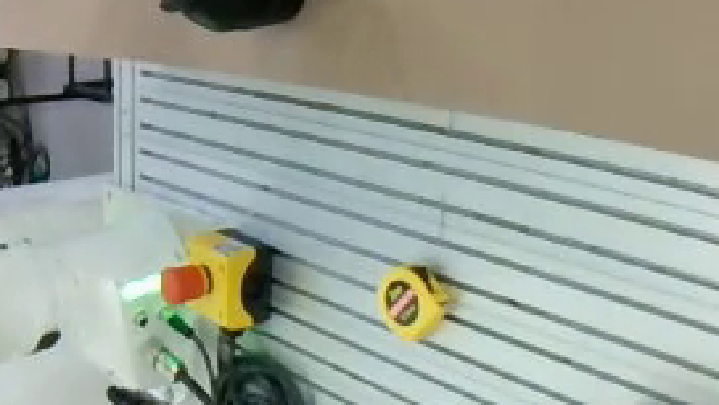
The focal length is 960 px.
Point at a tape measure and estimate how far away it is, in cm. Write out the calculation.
Pixel: (411, 292)
Edge pixels: (413, 268), (413, 340)
Apparent span = 340 − 268 = 72 px
Actual span ≈ 5.9 cm
Depth = focal length × actual span ÷ apparent span = 960 × 5.9 ÷ 72 = 78.7 cm
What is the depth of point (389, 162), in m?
0.801
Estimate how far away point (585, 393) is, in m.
0.712
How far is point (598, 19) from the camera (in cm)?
48.2
